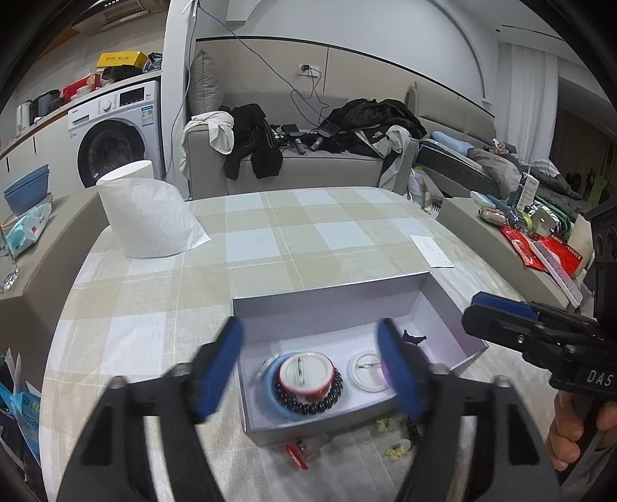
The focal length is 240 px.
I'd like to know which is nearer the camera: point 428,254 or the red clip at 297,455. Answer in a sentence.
Weighing point 428,254 against the red clip at 297,455 for camera distance, the nearer is the red clip at 297,455.
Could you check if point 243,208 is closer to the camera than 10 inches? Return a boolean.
False
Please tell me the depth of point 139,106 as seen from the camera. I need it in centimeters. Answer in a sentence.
In camera coordinates, point 139,106 has a depth of 77.1 centimeters.
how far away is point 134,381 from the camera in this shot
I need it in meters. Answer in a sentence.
Point 134,381 is at a depth of 0.151 meters.
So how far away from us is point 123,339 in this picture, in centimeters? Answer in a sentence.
Looking through the camera, point 123,339 is about 18.0 centimeters away.
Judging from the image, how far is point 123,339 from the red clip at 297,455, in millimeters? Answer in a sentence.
The 3D distance between point 123,339 and the red clip at 297,455 comes to 199 millimeters.
